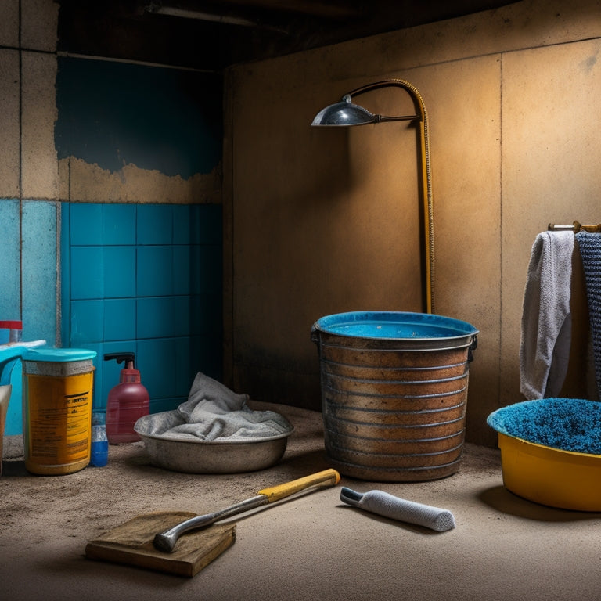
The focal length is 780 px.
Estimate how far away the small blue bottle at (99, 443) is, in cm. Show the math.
Edge pixels: (101, 412), (98, 467)
Real span: about 23.4 cm
Span in pixels = sqrt((101 - 98)^2 + (467 - 412)^2) = 55 px
Distance = focal length * real span / span in pixels = 780 * 23.4 / 55 = 331.9 cm
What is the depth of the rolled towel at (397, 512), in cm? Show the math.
Edge pixels: (340, 492), (455, 525)
Real span: about 39.9 cm
Span in pixels = sqrt((455 - 340)^2 + (525 - 492)^2) = 120 px
Distance = focal length * real span / span in pixels = 780 * 39.9 / 120 = 259.4 cm
